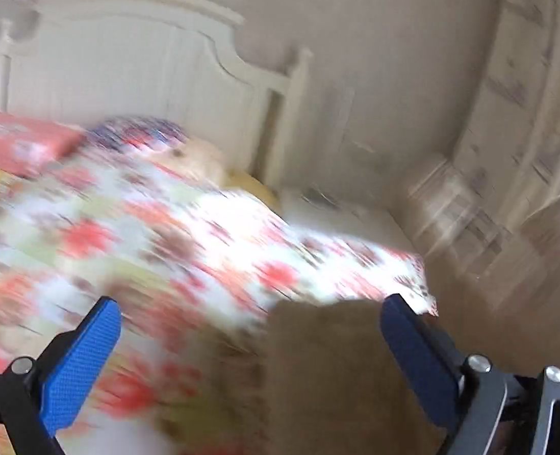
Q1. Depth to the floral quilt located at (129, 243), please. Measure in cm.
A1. 37.3cm

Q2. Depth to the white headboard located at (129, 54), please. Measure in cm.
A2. 104.1cm

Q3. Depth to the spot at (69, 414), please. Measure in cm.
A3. 6.1cm

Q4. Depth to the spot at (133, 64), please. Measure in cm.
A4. 106.0cm

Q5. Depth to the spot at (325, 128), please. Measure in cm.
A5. 121.4cm

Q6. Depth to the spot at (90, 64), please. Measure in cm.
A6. 104.6cm

